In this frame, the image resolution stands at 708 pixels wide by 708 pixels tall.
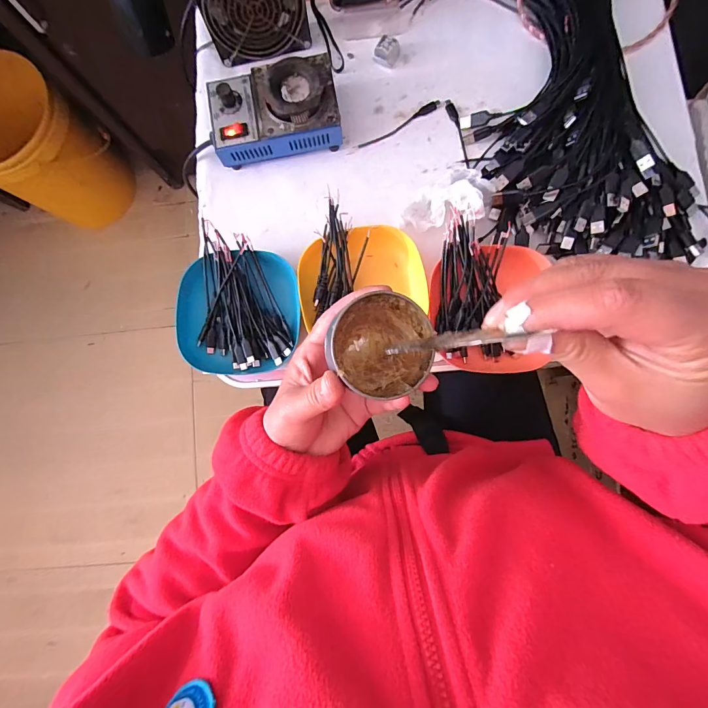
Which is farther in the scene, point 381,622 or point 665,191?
point 665,191

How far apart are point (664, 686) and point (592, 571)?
0.184ft

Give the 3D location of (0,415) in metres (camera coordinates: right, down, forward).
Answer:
(-0.968, 0.169, 1.005)

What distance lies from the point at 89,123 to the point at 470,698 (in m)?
1.18

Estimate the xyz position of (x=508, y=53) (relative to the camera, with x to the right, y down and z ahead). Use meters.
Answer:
(0.193, -0.375, 0.458)

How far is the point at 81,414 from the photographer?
1.00 metres

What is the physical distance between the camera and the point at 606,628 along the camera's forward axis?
175mm

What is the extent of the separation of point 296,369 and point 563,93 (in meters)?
0.42

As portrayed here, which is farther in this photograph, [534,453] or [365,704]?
[534,453]

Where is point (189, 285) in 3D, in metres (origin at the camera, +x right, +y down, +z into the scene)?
(-0.188, -0.078, 0.420)

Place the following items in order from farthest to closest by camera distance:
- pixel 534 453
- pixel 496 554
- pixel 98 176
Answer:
pixel 98 176
pixel 534 453
pixel 496 554

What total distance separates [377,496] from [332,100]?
429mm

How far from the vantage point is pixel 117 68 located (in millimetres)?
683

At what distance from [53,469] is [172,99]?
97.0 cm

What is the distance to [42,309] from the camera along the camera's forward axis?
1034mm

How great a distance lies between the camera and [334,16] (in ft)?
1.55

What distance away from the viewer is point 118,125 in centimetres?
80.2

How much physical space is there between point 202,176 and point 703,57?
0.93m

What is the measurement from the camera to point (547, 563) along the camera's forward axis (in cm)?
20.8

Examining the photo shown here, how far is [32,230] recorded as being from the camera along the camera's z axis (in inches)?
41.04

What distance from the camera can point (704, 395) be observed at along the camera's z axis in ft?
0.51

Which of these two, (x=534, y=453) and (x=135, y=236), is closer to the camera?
(x=534, y=453)

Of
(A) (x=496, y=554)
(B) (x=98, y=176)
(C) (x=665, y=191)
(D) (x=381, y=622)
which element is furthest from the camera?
(B) (x=98, y=176)
